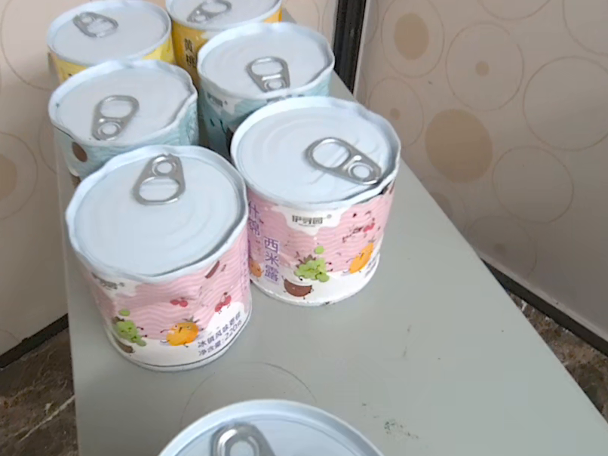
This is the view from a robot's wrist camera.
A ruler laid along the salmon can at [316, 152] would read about 9 centimeters.
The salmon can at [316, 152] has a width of 6 centimeters.
